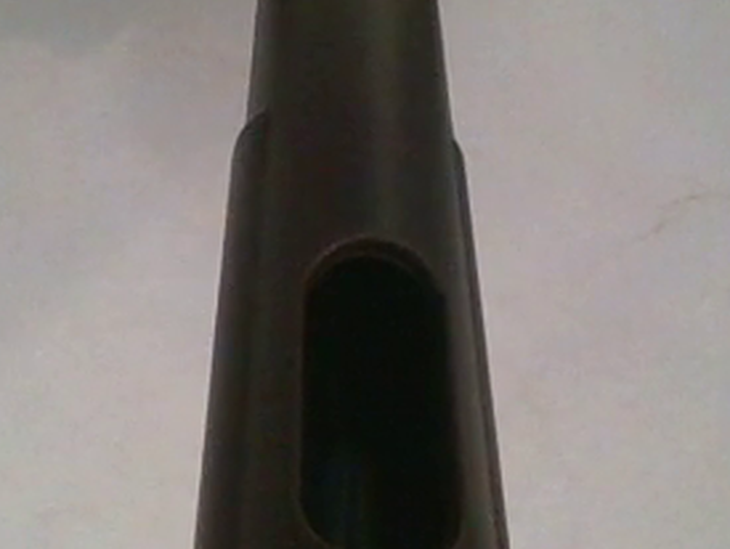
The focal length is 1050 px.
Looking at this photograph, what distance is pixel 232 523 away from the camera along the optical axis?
0.077 m

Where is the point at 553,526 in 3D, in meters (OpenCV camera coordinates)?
(0.069, 0.092, 0.385)

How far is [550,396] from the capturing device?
37.5 centimetres

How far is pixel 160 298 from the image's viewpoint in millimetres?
298

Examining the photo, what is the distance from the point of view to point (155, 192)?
0.959 ft

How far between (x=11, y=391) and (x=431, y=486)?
8.86 inches

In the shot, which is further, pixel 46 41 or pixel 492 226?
pixel 492 226

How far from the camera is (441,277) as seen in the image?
9.1 cm

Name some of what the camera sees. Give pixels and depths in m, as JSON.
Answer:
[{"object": "brush handle", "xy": [354, 359], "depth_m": 0.088}]

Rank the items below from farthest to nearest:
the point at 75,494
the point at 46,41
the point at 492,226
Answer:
the point at 492,226 > the point at 75,494 > the point at 46,41

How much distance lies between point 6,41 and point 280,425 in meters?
0.218

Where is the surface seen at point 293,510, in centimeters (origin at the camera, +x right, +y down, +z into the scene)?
(-0.5, 1.7, 7.6)

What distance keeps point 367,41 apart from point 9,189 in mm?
193

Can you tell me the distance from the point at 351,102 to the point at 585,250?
0.284 metres

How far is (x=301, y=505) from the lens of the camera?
7.7cm

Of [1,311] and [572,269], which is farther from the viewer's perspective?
[572,269]

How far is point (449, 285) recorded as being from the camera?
3.59 inches

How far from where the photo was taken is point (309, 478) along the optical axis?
8.0 cm
